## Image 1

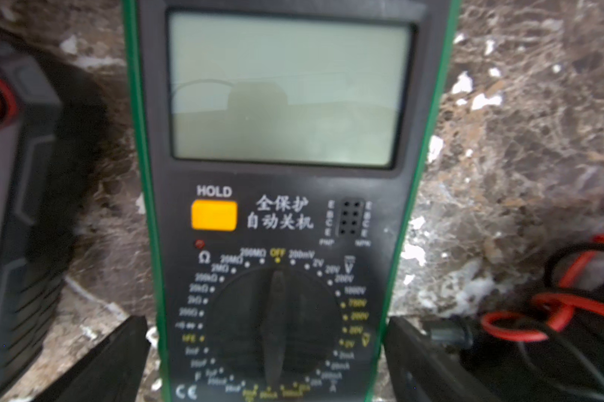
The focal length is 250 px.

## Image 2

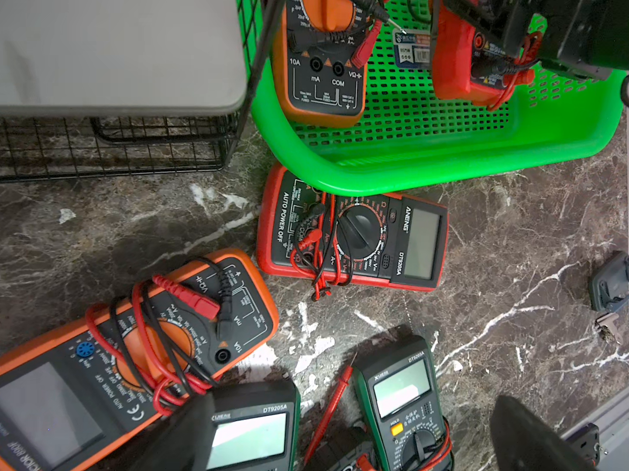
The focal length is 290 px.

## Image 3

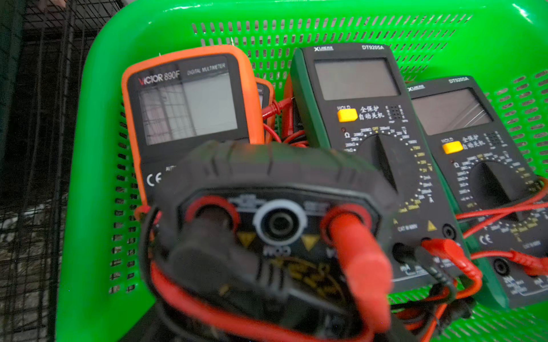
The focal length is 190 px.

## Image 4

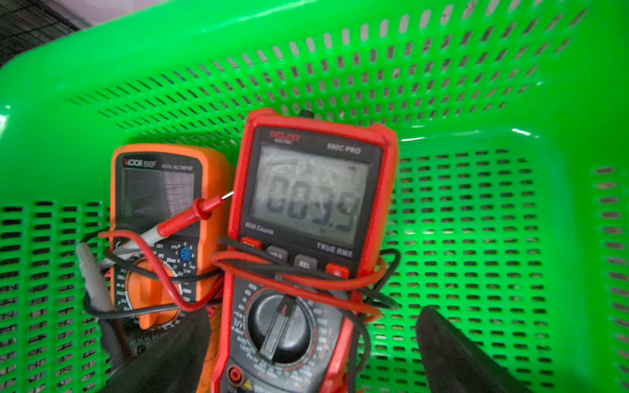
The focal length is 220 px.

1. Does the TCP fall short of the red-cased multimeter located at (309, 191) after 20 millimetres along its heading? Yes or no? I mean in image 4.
Yes
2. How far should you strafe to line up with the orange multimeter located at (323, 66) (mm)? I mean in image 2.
left by 22
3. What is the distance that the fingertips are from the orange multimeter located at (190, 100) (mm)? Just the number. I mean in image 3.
103
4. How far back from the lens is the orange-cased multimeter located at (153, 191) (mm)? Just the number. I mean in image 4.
144
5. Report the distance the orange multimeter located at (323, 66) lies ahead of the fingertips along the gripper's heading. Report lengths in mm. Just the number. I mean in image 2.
204
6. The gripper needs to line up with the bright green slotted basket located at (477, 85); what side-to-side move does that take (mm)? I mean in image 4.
right by 83
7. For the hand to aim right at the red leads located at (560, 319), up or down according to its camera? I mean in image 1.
up
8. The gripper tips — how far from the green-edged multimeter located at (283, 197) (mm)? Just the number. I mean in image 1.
55
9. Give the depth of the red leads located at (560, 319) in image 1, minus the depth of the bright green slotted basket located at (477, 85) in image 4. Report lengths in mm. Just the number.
-26
